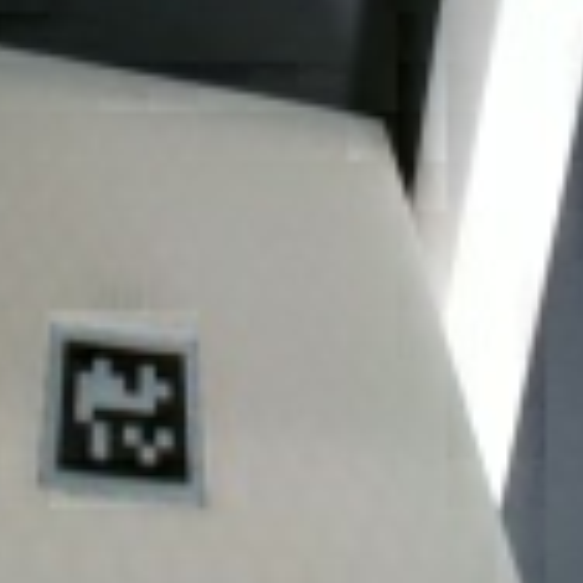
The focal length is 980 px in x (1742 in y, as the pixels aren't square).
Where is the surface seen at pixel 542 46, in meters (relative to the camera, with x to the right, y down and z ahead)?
(0.050, -0.027, 0.195)

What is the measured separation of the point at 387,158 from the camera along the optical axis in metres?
0.216

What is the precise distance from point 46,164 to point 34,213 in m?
0.012

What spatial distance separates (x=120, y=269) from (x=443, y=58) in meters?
0.086

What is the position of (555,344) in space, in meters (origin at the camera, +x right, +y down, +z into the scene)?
(0.067, 0.007, 0.253)

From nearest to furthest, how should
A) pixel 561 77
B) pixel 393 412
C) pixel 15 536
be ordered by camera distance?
pixel 15 536
pixel 393 412
pixel 561 77

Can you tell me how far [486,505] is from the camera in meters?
0.151

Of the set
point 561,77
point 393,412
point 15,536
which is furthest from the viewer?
point 561,77

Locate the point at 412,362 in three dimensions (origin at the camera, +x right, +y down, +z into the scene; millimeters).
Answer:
(21, 7, 169)

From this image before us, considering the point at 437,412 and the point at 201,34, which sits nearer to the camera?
the point at 437,412

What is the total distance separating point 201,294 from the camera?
0.555ft

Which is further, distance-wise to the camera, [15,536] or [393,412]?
[393,412]

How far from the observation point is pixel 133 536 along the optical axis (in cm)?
13.3

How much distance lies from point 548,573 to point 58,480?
0.176 meters

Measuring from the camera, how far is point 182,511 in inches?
5.40

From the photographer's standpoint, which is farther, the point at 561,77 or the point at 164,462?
the point at 561,77

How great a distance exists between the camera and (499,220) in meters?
0.206

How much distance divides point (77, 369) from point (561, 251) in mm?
138

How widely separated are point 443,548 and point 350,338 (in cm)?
3.4

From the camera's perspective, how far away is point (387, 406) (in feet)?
0.527

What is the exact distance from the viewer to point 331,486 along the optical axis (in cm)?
14.6

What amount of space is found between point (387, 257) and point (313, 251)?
15mm

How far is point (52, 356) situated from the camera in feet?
0.496
